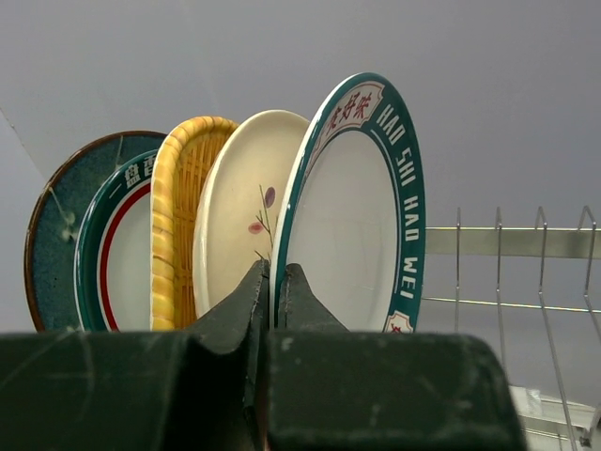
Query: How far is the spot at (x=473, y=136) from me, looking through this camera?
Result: Somewhere near 38.5 cm.
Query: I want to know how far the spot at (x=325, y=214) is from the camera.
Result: Roughly 19.4 cm from the viewpoint.
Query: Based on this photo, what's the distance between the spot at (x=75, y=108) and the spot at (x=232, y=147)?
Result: It's about 49.3 cm.
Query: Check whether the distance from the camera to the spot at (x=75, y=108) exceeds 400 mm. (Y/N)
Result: Y.
